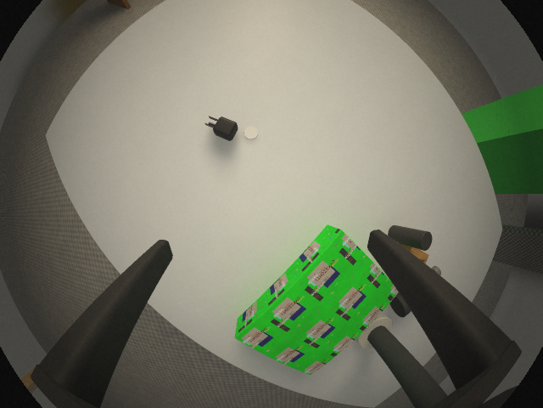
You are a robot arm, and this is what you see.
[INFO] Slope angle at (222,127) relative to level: 1 degree
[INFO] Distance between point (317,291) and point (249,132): 0.261 m
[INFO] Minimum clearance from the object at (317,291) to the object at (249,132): 0.182 m
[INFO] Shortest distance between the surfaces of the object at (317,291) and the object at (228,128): 0.204 m
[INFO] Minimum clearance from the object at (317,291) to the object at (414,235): 0.065 m
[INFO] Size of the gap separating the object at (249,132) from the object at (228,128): 0.011 m
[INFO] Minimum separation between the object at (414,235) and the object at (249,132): 0.293 m
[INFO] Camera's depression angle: 85 degrees
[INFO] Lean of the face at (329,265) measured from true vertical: 90 degrees
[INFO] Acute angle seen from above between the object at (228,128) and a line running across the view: 25 degrees
